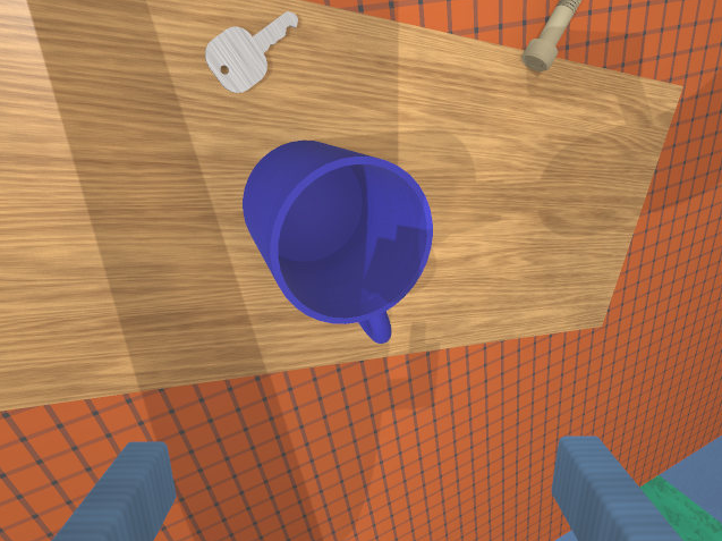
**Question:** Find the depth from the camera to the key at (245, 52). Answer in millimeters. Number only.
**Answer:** 195

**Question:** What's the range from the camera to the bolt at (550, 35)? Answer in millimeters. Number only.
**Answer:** 244

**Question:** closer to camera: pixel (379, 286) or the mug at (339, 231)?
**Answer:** pixel (379, 286)

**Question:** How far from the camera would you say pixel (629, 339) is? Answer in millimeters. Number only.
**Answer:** 424

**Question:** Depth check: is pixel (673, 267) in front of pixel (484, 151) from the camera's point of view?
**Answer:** no

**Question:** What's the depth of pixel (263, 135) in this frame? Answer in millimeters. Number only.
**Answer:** 215

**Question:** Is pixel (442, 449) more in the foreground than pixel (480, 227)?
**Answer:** no

